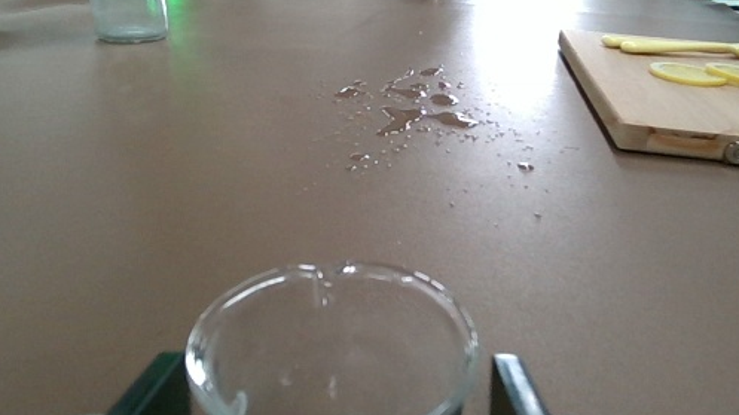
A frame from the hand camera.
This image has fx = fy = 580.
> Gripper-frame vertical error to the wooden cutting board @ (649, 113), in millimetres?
67 mm up
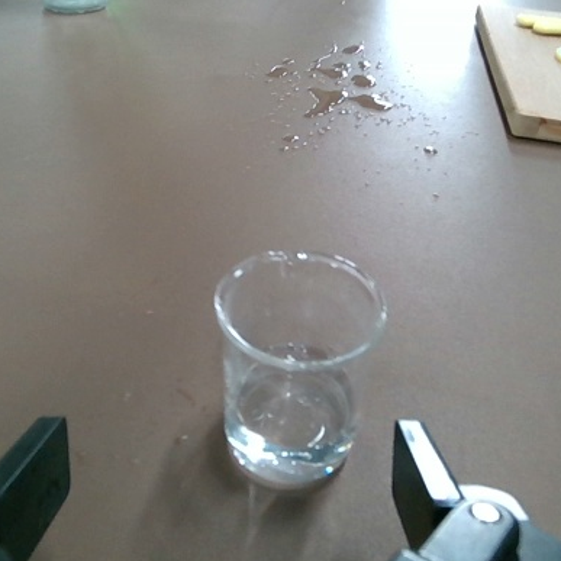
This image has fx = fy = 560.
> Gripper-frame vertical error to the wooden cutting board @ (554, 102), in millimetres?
122 mm up
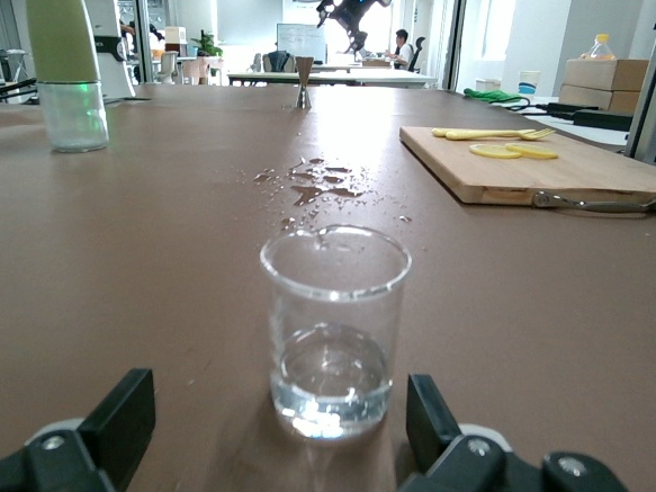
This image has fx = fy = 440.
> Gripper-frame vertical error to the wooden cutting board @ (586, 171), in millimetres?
80 mm up
